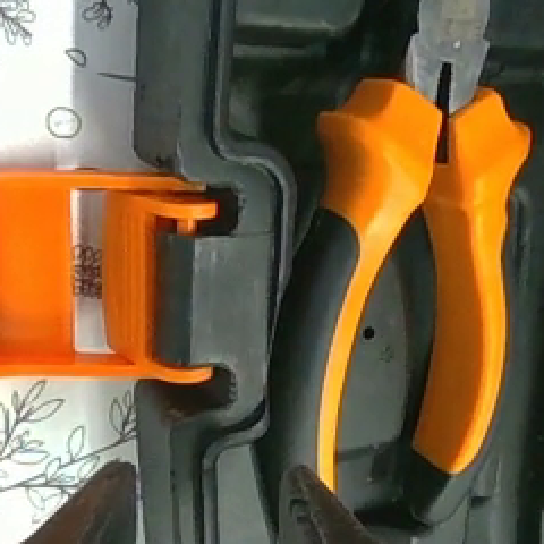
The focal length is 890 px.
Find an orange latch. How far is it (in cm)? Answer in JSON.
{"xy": [28, 275], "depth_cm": 15.8}
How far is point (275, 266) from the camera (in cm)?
15.1
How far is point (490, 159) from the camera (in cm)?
16.3
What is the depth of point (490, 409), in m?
0.184
